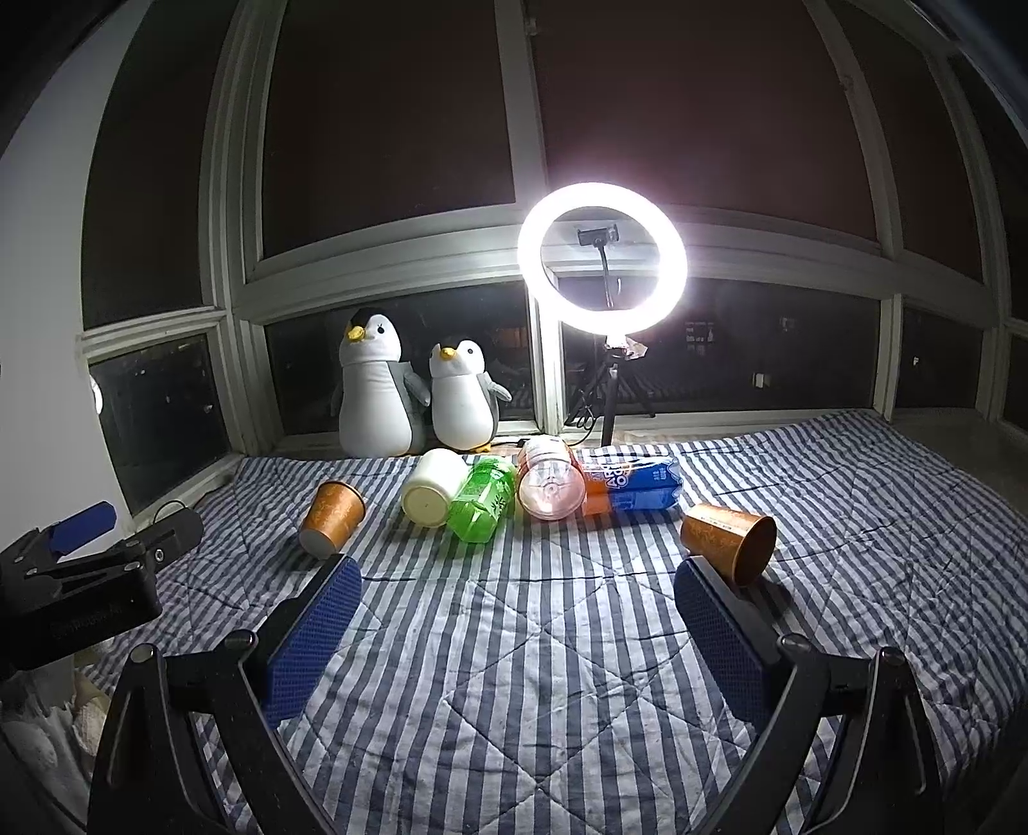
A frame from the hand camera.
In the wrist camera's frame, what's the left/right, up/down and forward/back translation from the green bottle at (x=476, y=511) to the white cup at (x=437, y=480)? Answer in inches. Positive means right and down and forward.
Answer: [-2.1, -1.3, 1.8]
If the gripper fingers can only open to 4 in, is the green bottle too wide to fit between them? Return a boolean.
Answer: false
